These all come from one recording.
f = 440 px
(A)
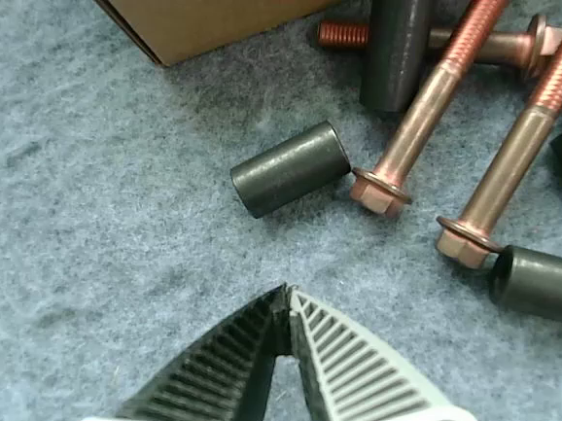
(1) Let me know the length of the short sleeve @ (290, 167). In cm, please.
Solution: 3.4
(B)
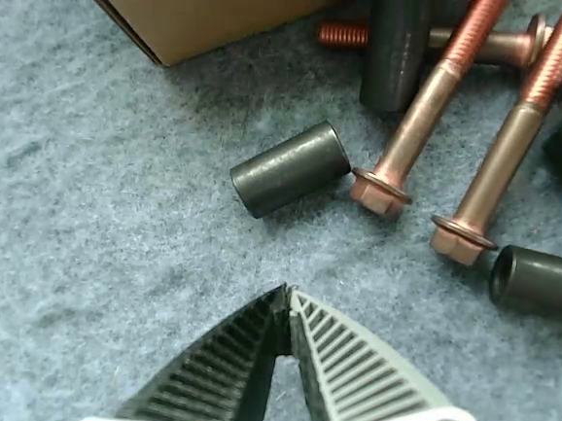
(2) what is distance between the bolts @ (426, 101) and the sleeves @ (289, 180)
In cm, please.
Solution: 4.6
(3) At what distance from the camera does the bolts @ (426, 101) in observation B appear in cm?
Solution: 12.7
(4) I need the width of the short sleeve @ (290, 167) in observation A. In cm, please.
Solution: 1.7
